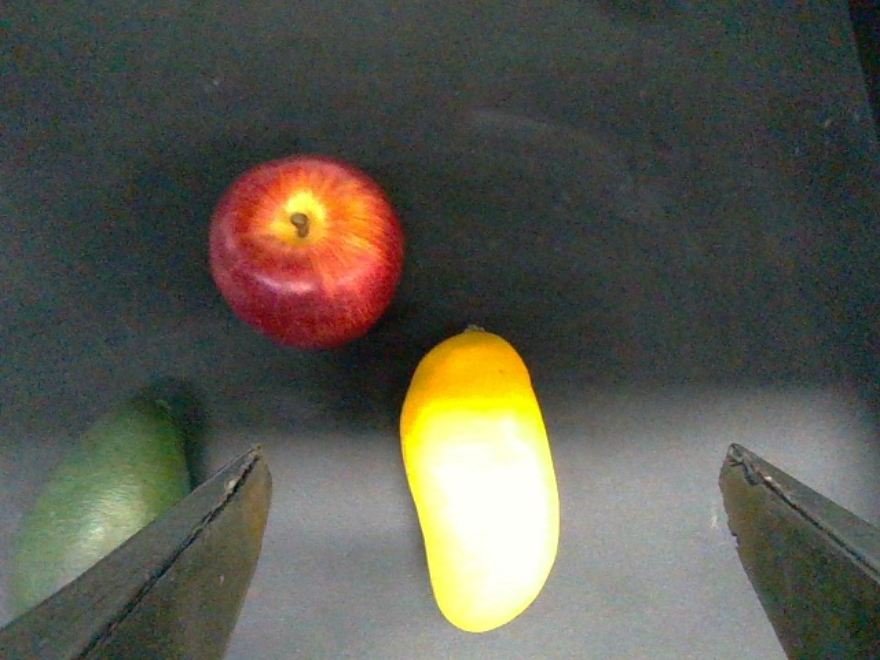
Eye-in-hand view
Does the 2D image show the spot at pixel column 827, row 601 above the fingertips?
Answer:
no
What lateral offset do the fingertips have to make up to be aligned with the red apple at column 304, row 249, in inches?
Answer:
left 2.4 inches
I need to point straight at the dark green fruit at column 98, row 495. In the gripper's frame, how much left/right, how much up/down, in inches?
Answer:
left 5.2 inches, down 3.0 inches
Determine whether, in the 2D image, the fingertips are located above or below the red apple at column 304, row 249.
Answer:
below
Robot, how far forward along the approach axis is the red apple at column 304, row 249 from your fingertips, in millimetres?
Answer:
approx. 127 millimetres
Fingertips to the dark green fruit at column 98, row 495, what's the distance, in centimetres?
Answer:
approx. 16.5 centimetres
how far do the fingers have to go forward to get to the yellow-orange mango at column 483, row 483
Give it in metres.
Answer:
approx. 0.072 metres
